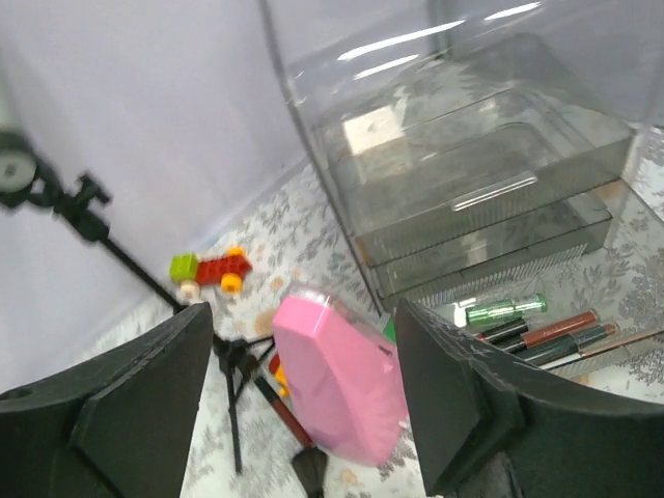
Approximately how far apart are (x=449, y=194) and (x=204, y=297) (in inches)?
14.78

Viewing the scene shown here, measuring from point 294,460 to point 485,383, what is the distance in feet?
1.330

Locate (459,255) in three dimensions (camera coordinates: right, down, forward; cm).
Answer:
(12.2, 0.7, 43.8)

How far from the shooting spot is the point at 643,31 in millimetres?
574

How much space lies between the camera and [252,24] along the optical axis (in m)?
0.568

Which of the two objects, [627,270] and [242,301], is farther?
[242,301]

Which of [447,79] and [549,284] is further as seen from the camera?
[549,284]

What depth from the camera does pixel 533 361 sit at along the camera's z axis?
379mm

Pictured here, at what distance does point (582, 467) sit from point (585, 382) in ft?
1.387

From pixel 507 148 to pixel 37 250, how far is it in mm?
530

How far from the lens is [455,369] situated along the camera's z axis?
8.9cm

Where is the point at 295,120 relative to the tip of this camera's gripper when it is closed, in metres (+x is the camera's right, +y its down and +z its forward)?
(-0.014, -0.103, 0.140)

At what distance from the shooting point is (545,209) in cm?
40.9

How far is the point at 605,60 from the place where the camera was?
1.138 ft

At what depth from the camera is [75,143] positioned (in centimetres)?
49.4

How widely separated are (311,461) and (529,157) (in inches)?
13.16

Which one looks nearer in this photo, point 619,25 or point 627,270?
point 619,25

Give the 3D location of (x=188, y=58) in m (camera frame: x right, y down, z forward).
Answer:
(-0.175, -0.232, 0.534)

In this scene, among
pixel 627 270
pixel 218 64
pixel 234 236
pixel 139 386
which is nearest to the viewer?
pixel 139 386

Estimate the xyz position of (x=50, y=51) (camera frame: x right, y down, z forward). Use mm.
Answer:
(-288, -202, 437)

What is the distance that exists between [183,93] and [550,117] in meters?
0.417

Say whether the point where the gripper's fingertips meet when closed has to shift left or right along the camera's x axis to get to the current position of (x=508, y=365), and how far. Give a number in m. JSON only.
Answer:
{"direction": "right", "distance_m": 0.045}

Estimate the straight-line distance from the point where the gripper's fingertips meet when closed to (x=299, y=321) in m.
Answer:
0.160

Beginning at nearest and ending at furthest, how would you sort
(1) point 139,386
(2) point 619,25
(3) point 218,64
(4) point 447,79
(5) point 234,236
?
(1) point 139,386 → (4) point 447,79 → (2) point 619,25 → (3) point 218,64 → (5) point 234,236

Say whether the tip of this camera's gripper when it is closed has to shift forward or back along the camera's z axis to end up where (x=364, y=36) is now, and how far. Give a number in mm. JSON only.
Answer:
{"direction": "forward", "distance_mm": 127}

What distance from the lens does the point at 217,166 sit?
24.96 inches

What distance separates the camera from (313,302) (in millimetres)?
311
